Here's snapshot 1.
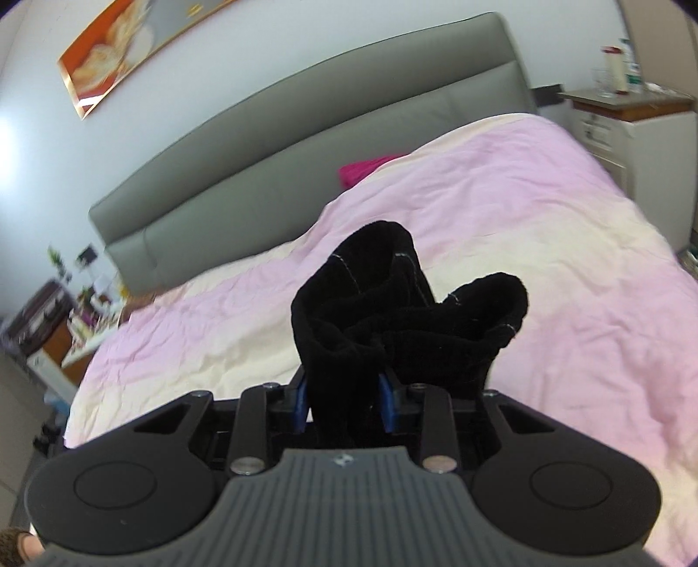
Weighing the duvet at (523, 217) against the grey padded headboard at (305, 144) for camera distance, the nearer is the duvet.
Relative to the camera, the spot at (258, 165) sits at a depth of 1070 mm.
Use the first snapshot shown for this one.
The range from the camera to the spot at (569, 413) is 313 mm.
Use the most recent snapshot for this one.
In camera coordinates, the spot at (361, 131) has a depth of 970 mm.
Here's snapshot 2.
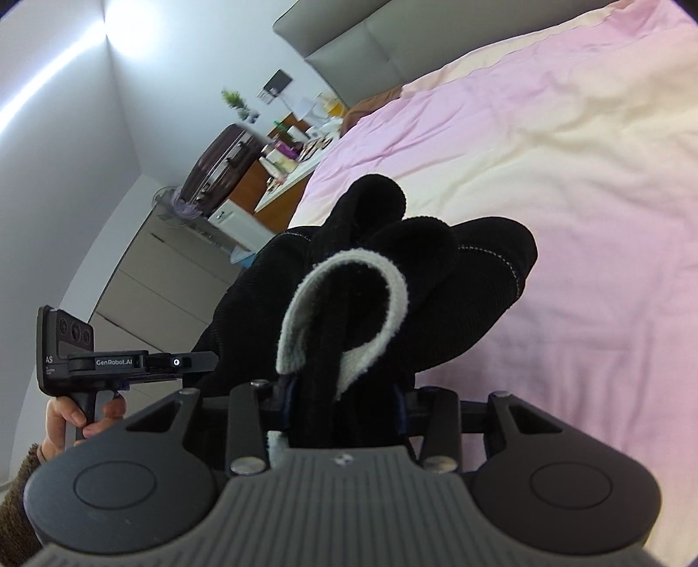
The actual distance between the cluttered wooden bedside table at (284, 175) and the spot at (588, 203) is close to 1433 mm.
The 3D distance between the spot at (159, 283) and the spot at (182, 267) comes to 260 mm.
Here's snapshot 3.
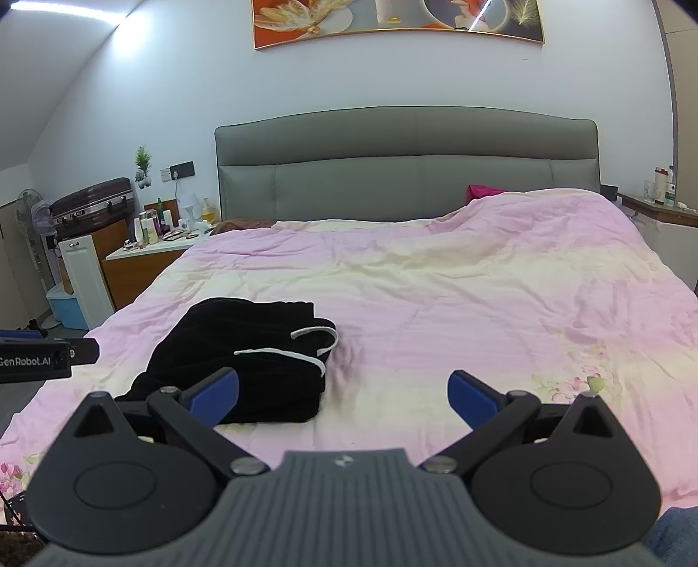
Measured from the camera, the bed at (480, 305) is 602 mm away.
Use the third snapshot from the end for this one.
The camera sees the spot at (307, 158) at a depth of 1026 mm.
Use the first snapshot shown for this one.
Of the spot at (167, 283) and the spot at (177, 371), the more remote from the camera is the spot at (167, 283).
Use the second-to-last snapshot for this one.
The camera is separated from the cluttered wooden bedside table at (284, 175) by 1477 mm.
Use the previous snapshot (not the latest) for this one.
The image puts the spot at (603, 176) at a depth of 232 mm.
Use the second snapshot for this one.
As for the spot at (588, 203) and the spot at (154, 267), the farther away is the spot at (154, 267).
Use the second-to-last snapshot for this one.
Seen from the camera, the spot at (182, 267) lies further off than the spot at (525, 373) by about 2376 mm.
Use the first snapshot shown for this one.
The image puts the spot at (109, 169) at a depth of 1184 mm.
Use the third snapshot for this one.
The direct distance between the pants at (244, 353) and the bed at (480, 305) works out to 443 mm.
